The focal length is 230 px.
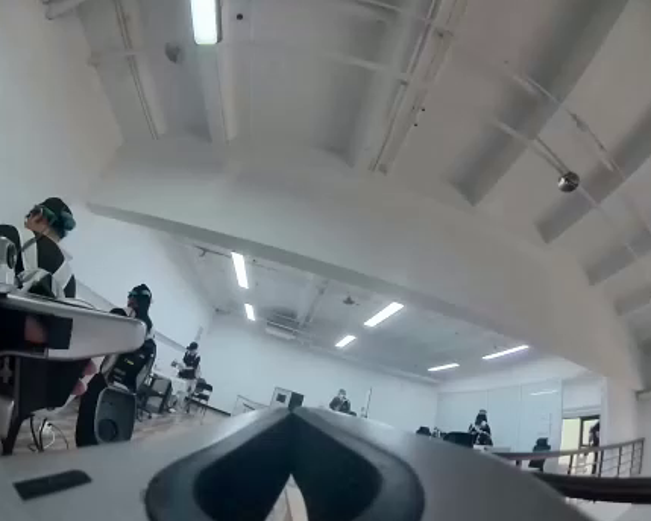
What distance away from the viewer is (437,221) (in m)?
2.193

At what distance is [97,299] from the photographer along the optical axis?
2.130 meters

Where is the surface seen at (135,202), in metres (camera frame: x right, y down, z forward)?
(-1.699, -0.600, 1.687)

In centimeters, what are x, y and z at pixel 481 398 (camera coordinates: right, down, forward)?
(358.3, 286.7, 408.0)

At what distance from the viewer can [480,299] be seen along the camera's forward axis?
6.151 feet

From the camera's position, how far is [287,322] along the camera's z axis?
566.0 cm

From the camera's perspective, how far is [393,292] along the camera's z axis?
1857 millimetres

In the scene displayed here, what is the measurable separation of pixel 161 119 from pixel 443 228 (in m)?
3.250

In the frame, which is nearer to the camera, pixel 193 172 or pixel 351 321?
pixel 193 172

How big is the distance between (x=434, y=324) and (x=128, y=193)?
5646 millimetres

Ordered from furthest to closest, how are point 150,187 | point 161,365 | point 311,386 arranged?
point 311,386
point 161,365
point 150,187

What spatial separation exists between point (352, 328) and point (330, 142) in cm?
446.3

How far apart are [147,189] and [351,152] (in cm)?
201.3

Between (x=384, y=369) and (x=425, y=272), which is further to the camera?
(x=384, y=369)

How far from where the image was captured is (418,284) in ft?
5.884

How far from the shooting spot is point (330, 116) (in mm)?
2082

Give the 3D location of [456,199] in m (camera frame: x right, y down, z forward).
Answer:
(1.441, -0.696, 2.432)

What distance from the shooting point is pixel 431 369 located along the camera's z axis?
5420mm

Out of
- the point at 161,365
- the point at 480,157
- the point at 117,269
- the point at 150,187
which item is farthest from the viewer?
the point at 161,365

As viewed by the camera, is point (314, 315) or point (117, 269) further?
point (314, 315)

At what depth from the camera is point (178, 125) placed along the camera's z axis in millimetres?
2216

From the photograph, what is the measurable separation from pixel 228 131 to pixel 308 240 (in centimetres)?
144.1

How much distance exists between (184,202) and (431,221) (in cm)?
225.1
